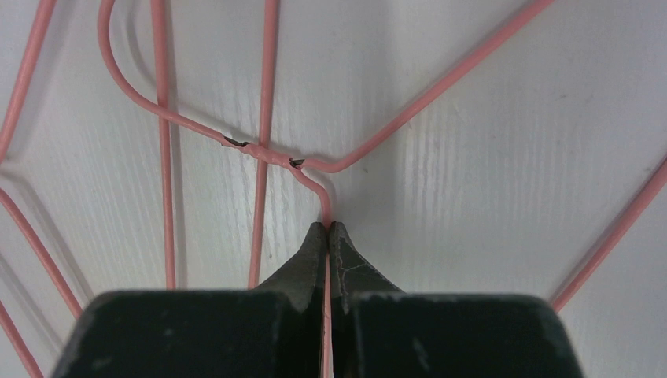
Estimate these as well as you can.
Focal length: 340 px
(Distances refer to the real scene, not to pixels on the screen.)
Distance of point x=256, y=95 relative to point x=399, y=243? Round it.
around 9 cm
Find the distance between point x=388, y=184 and the camera. Round it.
around 14 cm
Which of these two is further from the camera: point x=613, y=359, point x=643, y=148?
point x=613, y=359
